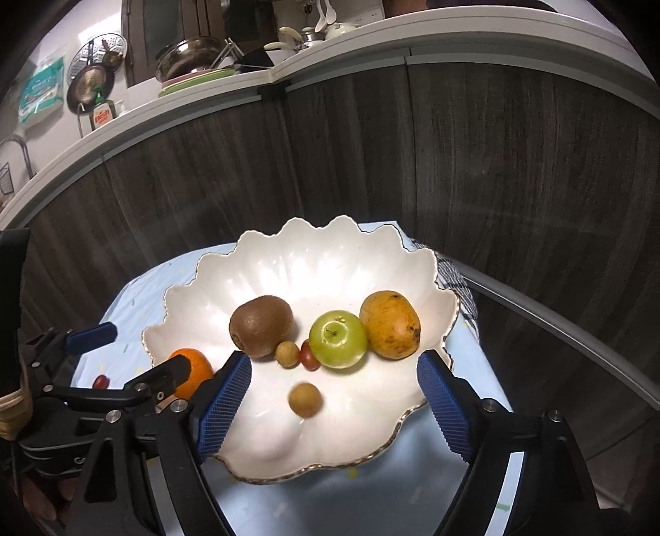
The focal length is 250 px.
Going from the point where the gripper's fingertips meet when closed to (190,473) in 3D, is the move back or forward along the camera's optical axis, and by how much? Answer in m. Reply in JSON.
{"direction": "back", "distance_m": 0.085}

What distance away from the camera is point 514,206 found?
256 mm

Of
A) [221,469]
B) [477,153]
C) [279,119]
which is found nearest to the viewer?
[221,469]

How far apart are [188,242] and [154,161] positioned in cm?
22.0

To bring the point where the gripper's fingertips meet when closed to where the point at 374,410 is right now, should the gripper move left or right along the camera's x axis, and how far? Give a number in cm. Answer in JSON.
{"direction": "right", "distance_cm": 2.9}

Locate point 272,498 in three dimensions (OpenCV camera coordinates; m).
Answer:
(-0.046, 0.161, 0.135)

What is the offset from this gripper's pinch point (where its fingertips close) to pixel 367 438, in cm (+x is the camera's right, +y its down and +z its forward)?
(1.9, 5.6, 0.1)

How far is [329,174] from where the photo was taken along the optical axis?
0.530 m

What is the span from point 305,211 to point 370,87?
1.403 ft

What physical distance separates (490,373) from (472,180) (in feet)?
0.821

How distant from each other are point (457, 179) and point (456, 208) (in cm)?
4.4

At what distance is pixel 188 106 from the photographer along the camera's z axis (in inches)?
15.24

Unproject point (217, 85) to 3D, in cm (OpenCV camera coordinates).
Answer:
(-25.6, -43.8, 38.8)

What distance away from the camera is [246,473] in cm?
10.3

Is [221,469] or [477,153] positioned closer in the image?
[221,469]

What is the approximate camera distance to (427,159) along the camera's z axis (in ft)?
1.074

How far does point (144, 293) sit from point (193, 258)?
4.74 inches

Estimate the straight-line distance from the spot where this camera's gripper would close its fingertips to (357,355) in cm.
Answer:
6.8

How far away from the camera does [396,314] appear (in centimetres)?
19.6

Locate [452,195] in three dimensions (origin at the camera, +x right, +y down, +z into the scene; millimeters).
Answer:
(174, -130, 328)

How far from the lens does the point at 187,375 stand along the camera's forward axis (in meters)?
0.136

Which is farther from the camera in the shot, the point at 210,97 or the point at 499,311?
the point at 210,97

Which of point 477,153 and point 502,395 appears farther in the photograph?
point 477,153

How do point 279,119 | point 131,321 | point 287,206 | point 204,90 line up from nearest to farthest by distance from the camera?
point 131,321 → point 204,90 → point 279,119 → point 287,206

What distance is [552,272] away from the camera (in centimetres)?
24.7

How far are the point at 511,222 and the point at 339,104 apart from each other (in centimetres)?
35.8

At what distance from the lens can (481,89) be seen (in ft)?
0.652
